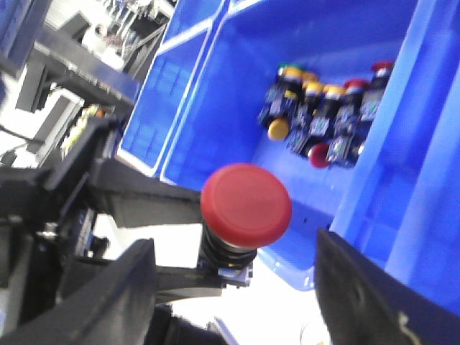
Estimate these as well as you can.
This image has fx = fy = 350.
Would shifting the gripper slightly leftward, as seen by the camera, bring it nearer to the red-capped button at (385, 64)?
no
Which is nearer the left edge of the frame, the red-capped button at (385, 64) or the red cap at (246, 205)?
the red cap
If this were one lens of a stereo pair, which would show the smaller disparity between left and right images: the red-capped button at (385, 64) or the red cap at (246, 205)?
the red-capped button
